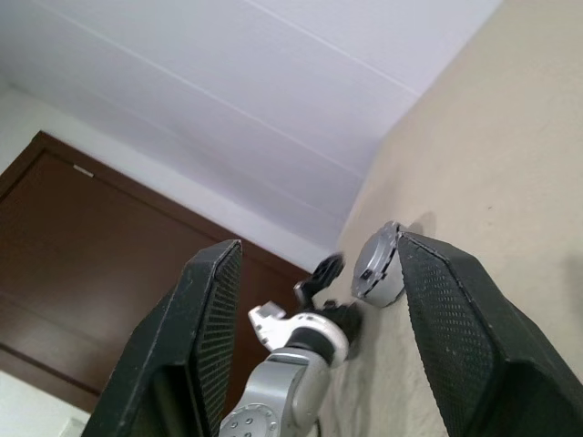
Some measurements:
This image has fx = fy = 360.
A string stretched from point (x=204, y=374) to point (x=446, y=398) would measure 2 inches.
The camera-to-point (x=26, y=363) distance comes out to 41 inches.
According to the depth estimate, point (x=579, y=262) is 7 inches from the camera.
